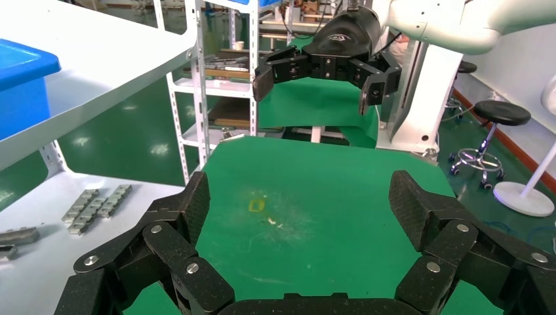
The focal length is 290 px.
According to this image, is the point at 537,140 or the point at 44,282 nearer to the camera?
the point at 44,282

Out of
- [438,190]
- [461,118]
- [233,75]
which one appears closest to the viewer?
[438,190]

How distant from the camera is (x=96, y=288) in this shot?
0.263ft

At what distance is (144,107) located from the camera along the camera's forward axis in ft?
8.790

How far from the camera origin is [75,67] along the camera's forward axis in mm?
415

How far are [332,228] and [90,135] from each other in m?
2.317

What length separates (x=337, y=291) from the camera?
0.428 m

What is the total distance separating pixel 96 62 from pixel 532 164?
278.8cm

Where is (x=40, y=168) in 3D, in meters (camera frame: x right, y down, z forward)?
(-1.582, 0.052, 1.879)

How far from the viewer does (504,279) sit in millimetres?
96

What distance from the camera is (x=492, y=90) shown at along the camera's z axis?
260.4 centimetres

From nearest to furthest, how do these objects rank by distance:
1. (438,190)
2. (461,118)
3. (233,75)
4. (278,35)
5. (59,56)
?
1. (59,56)
2. (438,190)
3. (233,75)
4. (278,35)
5. (461,118)

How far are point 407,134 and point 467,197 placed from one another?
584mm

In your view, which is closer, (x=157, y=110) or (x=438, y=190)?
(x=438, y=190)

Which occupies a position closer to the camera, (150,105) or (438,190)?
(438,190)

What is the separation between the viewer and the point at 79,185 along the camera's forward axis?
0.728 meters

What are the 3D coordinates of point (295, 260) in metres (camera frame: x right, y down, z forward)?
(0.027, 0.164, 0.470)

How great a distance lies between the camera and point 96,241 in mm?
593

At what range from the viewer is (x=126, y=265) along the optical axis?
95 mm

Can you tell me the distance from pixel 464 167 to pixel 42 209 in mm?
2478

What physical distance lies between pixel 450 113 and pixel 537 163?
0.947 metres

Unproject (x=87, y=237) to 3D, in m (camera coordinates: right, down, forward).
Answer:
(-0.404, 0.162, 0.597)

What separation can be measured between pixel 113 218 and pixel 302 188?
0.436m
